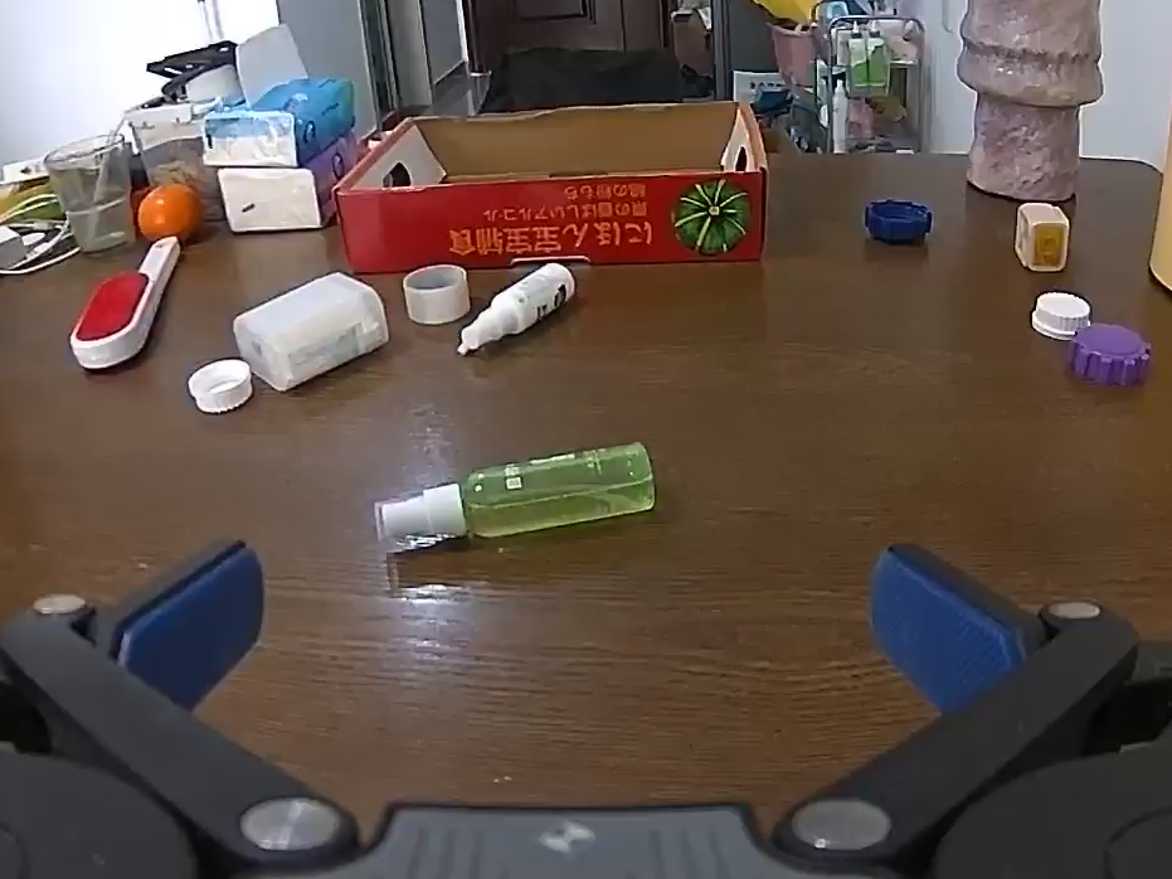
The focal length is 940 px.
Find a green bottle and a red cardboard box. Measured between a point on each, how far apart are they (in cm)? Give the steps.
Green bottle: at (557, 490), depth ~ 43.3 cm
Red cardboard box: at (599, 184), depth ~ 68.8 cm
Gap in the image plane ~ 18.4 cm
Depth gap = 68.8 - 43.3 = 25.5 cm
Total distance = sqrt(gap in the image plane**2 + depth gap**2) = sqrt(18.4**2 + 25.5**2) = 31.4 cm
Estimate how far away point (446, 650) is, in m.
0.374
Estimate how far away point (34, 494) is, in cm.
49.3
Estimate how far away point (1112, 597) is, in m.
0.354
